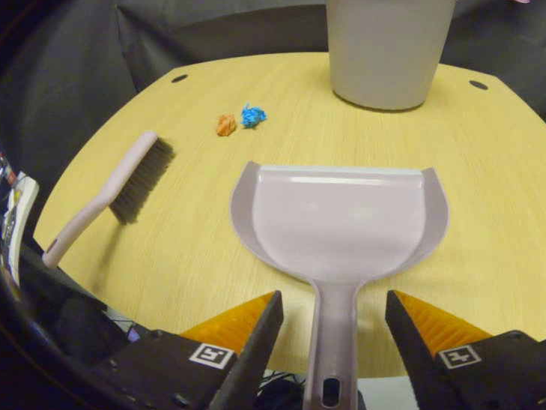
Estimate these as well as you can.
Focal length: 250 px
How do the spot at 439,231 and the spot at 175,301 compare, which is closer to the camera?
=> the spot at 439,231
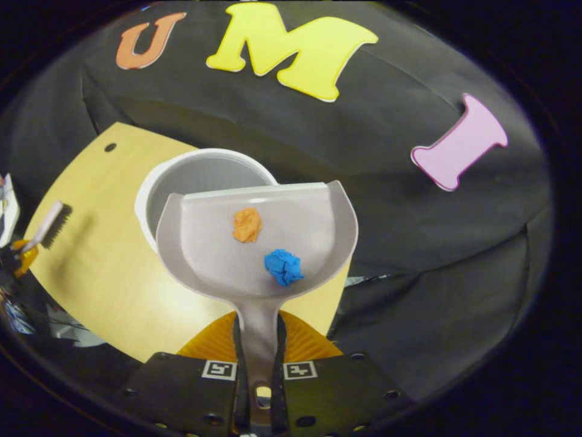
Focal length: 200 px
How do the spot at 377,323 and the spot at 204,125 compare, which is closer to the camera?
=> the spot at 204,125
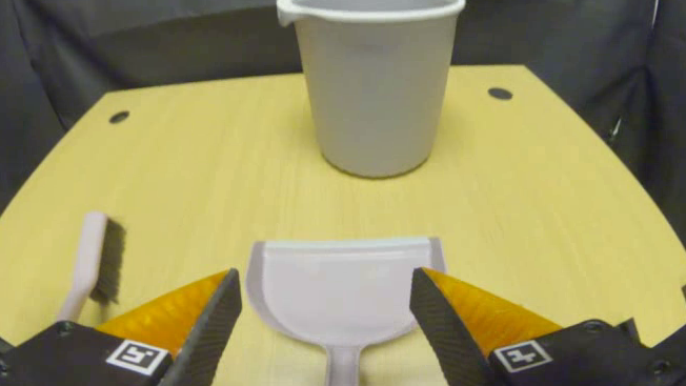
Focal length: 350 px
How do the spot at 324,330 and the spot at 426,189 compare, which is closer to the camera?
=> the spot at 324,330
